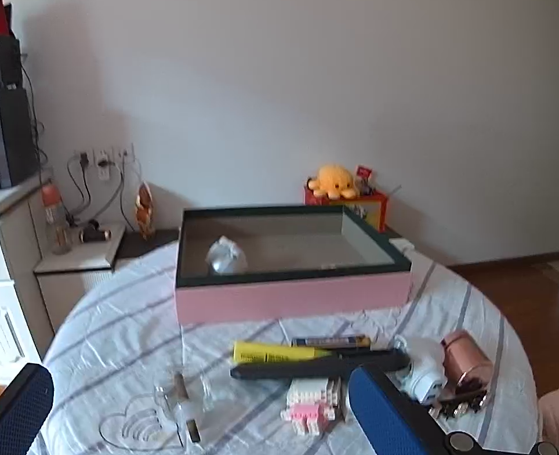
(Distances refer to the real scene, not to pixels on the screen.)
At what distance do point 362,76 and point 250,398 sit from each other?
156.1 cm

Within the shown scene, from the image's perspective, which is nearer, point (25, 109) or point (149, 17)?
point (25, 109)

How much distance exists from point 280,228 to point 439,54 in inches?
62.71

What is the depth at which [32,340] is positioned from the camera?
3.155ft

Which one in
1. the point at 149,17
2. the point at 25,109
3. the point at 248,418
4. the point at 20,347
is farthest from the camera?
the point at 149,17

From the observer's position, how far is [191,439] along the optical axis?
0.225m

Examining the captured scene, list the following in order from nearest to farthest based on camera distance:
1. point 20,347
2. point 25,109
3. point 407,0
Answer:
point 20,347 → point 25,109 → point 407,0

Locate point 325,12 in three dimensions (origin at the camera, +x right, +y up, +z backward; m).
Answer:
(0.254, 0.956, -1.392)

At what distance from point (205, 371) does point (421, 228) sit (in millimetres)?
1797

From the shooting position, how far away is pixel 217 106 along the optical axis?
140.7 centimetres

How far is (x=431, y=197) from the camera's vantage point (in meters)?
1.827

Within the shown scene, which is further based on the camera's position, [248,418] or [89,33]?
[89,33]

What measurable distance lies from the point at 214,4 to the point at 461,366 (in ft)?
4.892

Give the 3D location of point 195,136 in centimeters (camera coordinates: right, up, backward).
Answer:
(-33.6, 38.1, -142.1)

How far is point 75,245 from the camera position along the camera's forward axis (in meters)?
1.210

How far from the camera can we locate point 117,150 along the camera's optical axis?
1349mm

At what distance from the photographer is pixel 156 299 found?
1.360ft

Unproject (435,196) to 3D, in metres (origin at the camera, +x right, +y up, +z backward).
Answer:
(0.867, 0.182, -1.831)

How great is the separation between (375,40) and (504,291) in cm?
159.8

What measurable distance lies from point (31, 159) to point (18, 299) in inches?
22.85

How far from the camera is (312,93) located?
1493 mm

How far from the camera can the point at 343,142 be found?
1.600 m
